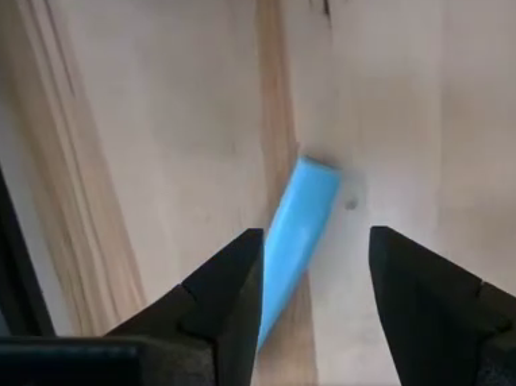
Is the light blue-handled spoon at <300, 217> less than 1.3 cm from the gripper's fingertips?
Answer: Nope.
